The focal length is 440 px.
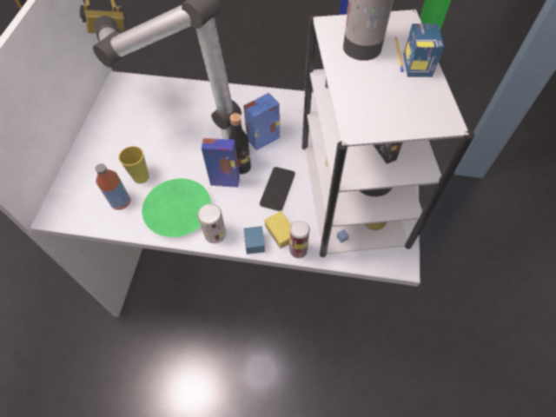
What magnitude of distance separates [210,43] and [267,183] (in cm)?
46.3

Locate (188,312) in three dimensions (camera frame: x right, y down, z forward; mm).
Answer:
(-412, 481, 2024)

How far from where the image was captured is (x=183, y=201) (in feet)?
4.426

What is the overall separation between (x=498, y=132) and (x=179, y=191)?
5.163ft

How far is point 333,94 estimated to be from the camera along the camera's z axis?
2.990 ft

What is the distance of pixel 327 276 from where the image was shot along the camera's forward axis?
210.8cm

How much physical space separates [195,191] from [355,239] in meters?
0.513

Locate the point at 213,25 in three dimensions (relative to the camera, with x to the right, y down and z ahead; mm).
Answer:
(-156, -441, 1054)

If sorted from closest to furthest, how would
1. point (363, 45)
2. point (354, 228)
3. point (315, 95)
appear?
point (363, 45) → point (315, 95) → point (354, 228)

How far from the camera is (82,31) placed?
144.6cm

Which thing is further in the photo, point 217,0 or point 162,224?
point 162,224

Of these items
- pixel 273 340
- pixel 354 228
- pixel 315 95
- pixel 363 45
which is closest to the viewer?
pixel 363 45

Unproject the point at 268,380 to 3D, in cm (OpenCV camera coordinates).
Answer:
(-4.3, 73.2, 186.6)

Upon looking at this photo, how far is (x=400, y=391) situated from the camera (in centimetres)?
183.7

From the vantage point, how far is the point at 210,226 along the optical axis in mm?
1183

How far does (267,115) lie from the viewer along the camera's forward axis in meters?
1.353

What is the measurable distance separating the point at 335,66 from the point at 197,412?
1.501 meters

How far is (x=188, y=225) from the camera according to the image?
51.14 inches

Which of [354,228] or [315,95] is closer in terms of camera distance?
[315,95]

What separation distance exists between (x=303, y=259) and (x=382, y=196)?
0.284m

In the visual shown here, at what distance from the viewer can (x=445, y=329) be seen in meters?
1.970

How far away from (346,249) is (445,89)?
0.525 metres
